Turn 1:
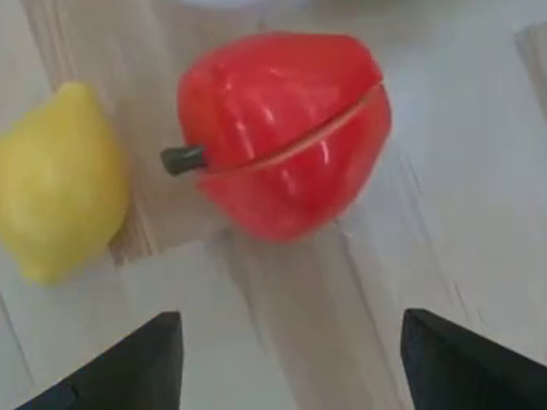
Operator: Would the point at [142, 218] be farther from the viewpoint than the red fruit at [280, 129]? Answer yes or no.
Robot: Yes.
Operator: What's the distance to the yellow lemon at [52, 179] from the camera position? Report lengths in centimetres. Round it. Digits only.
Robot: 15
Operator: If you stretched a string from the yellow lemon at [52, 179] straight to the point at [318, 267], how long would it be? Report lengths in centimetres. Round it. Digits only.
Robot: 9
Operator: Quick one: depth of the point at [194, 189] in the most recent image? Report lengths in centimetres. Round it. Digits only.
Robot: 19
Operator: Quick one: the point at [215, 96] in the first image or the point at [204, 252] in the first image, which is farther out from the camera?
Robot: point at [204, 252] in the first image
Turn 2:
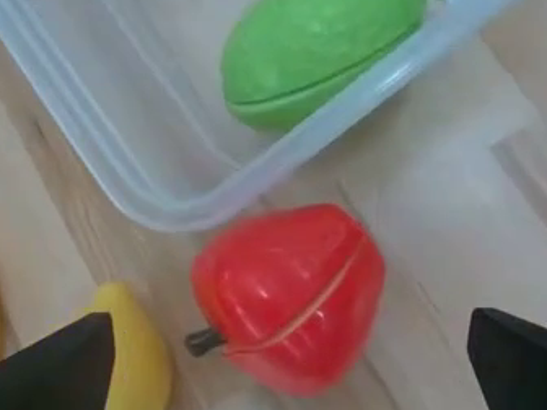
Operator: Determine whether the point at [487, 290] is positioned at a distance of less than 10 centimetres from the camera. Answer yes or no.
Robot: No.
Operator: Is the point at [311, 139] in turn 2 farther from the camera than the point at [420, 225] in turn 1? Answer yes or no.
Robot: No.
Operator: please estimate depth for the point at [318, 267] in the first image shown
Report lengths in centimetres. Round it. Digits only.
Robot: 18
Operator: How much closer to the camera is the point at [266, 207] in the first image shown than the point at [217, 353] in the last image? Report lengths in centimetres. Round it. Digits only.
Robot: 6
